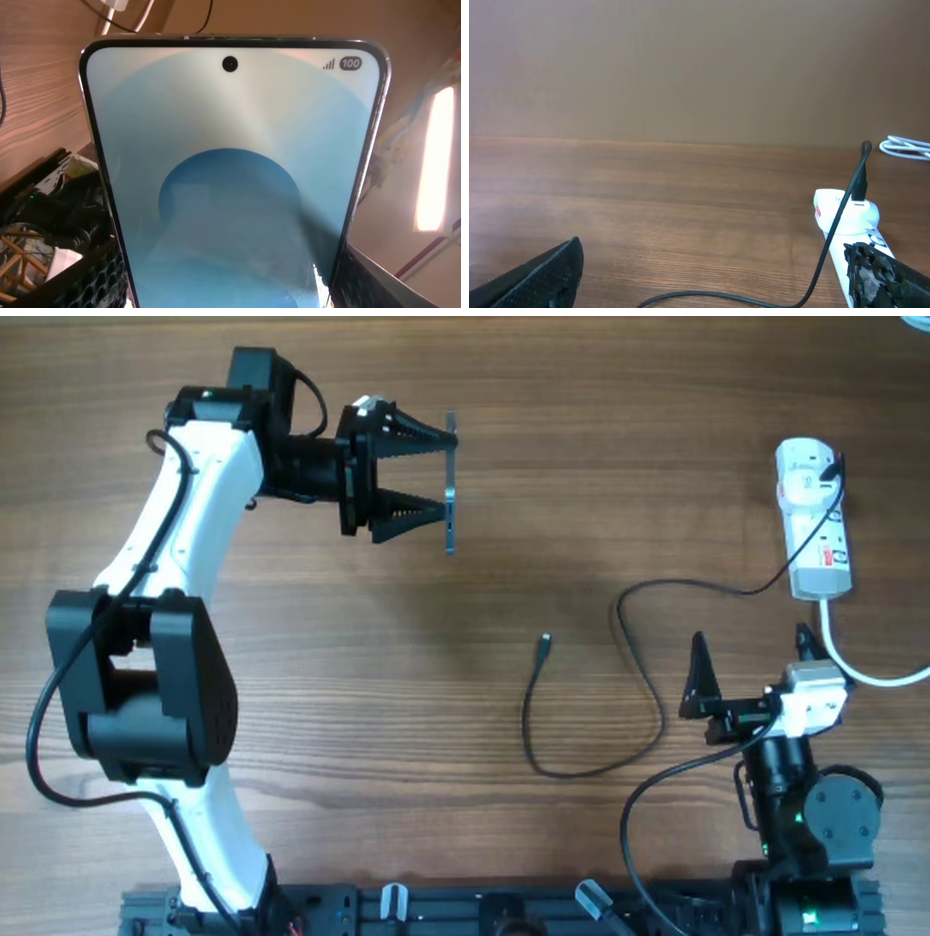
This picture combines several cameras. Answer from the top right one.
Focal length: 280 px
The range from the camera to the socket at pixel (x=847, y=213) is 0.332 metres.
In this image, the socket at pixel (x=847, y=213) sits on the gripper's right.
